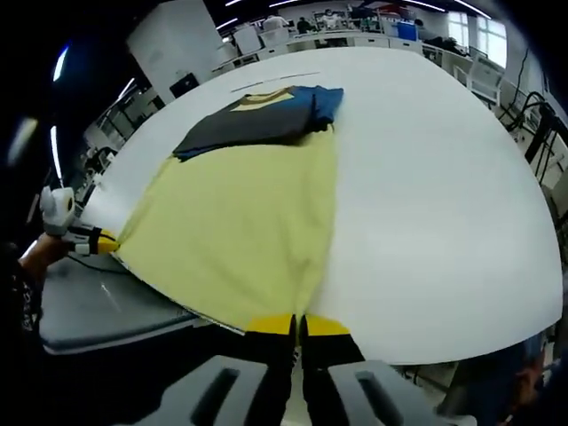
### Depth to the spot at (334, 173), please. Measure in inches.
It's roughly 7.1 in from the lens.

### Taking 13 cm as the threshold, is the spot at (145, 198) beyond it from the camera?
Yes

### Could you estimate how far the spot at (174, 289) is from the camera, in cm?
It's about 15.6 cm away.

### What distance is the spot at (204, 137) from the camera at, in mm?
Maybe 297 mm.

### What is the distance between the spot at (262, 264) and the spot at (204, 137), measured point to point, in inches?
About 11.4 in, straight-line.

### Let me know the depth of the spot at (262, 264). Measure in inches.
Approximately 5.7 in.

